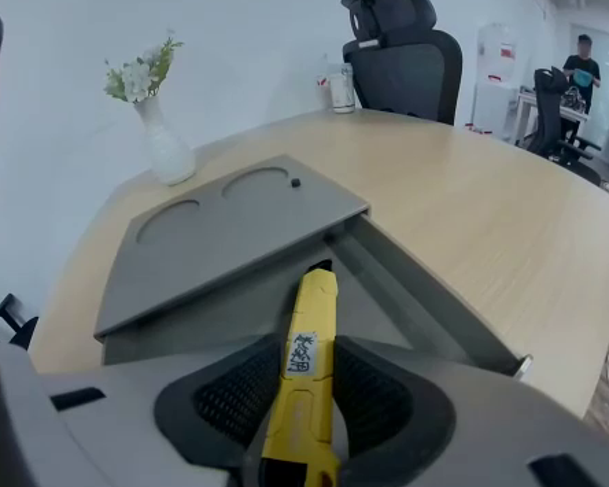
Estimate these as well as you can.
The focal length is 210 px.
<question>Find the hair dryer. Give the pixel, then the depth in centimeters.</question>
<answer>not in this picture</answer>
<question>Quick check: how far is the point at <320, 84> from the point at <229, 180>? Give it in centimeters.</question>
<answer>about 69.7cm</answer>
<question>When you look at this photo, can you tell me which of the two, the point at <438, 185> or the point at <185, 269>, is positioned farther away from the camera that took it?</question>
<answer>the point at <438, 185></answer>
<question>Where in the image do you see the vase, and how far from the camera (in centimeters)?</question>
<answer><161, 147>, 37.4cm</answer>
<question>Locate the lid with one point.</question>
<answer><233, 238></answer>
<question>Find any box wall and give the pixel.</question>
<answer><424, 292></answer>
